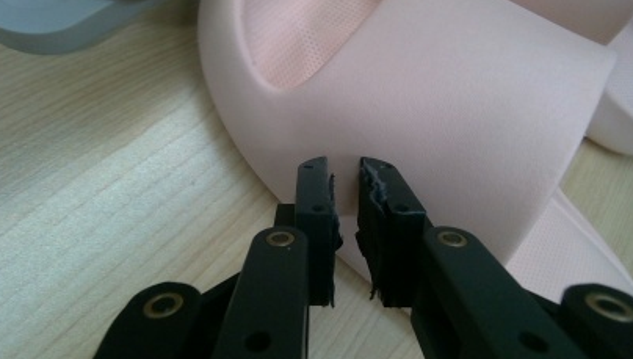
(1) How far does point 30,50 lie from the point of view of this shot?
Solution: Estimated at 11.9 centimetres.
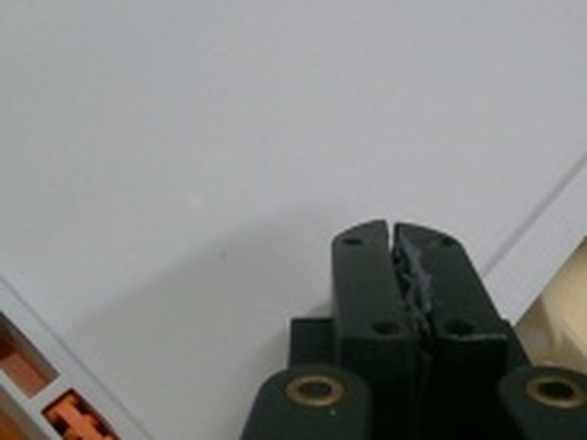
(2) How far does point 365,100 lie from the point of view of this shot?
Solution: Estimated at 13.2 centimetres.
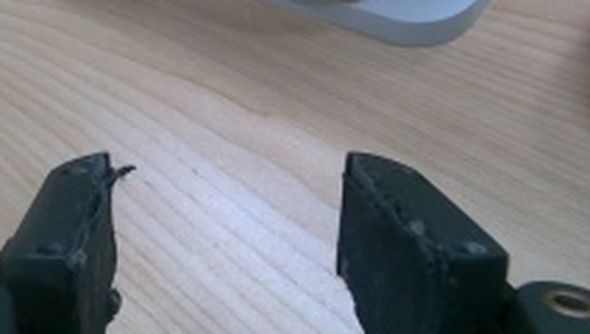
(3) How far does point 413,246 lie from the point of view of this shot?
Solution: Estimated at 8.0 centimetres.
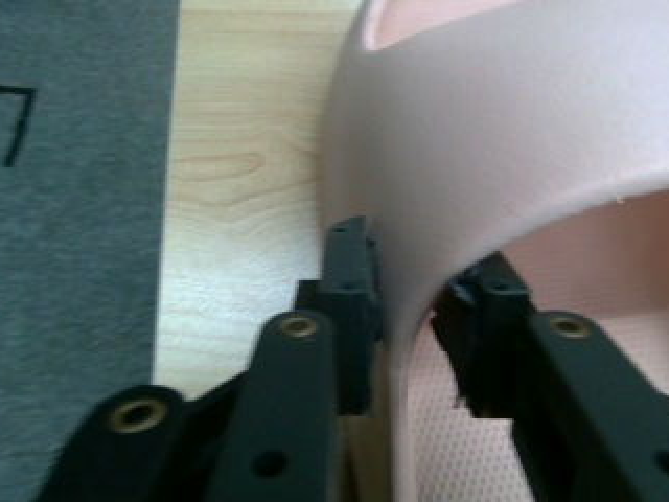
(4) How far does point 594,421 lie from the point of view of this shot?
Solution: Estimated at 5.2 centimetres.
